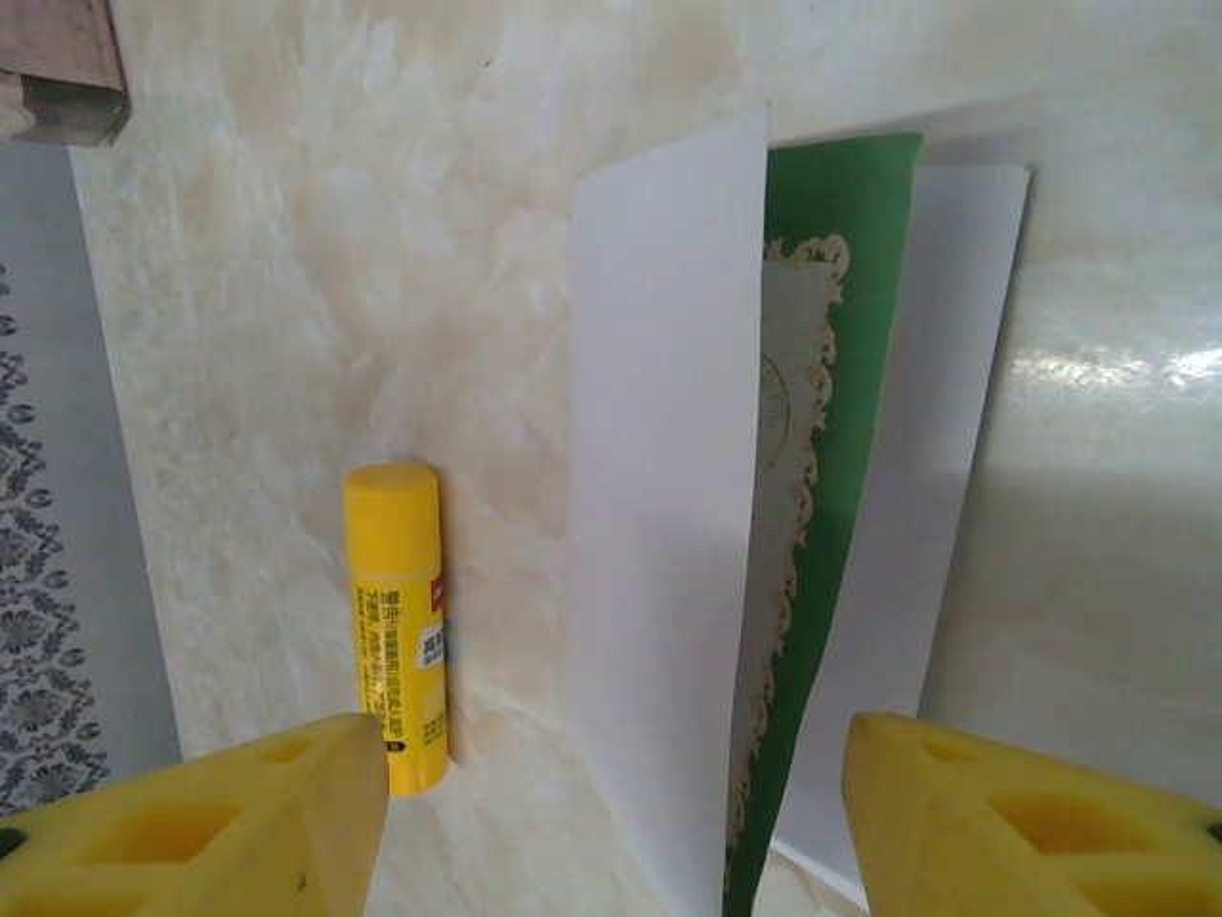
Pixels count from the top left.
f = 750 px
Question: Estimate the yellow glue stick's real width, not how big it looks in the image. Answer in centimeters. Tell me briefly.
Answer: The width of the yellow glue stick is 2.3 cm.

Question: Work out how long the yellow glue stick is. Answer in centimeters. Tell me briefly.
Answer: Judging from the image, the yellow glue stick is about 9.8 cm long.

